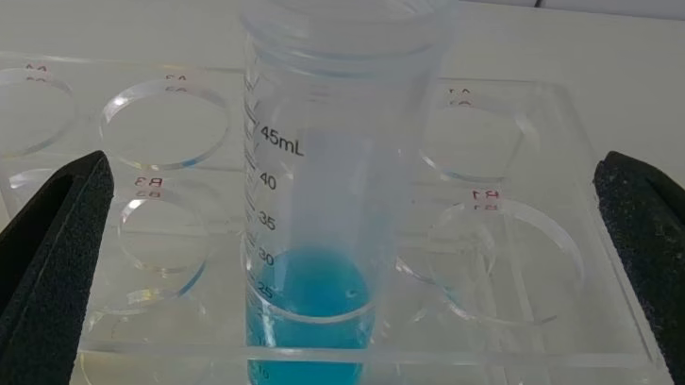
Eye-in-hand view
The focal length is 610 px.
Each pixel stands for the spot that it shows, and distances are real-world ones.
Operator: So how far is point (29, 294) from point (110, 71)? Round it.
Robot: 8 inches.
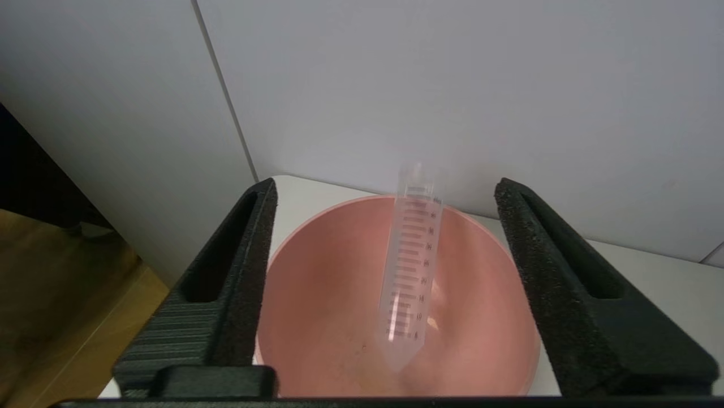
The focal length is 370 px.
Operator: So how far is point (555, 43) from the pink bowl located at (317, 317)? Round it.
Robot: 9 inches.
